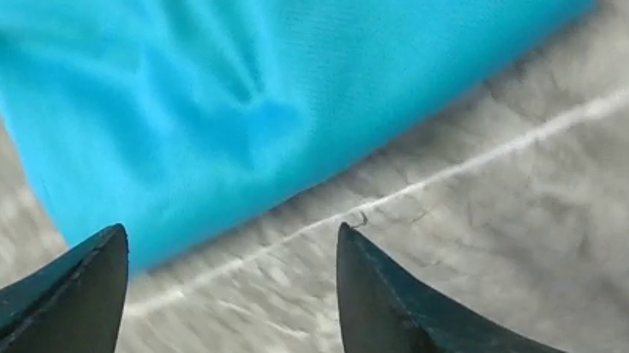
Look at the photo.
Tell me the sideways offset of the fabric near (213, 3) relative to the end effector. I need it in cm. 0.7 cm to the left.
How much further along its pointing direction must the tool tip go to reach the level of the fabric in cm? ~8.2 cm.
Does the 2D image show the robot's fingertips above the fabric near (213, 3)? No.
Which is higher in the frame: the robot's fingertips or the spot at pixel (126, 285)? The robot's fingertips.
